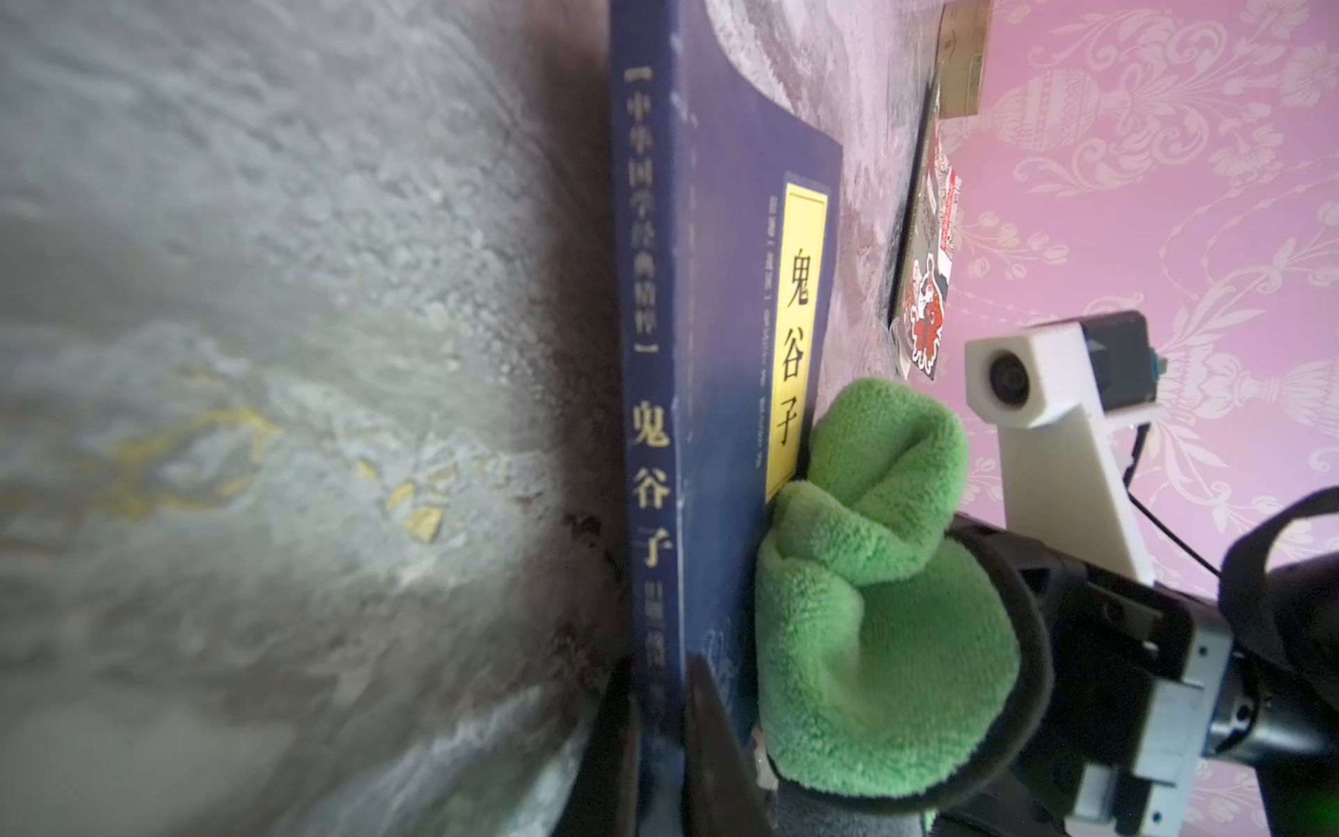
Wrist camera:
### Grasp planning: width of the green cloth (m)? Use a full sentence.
The physical width of the green cloth comes out to 0.063 m.

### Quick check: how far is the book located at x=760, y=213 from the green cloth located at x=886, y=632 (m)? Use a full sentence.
As the crow flies, the book located at x=760, y=213 to the green cloth located at x=886, y=632 is 0.112 m.

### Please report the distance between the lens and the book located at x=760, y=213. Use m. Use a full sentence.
The camera sees the book located at x=760, y=213 at a depth of 0.105 m.

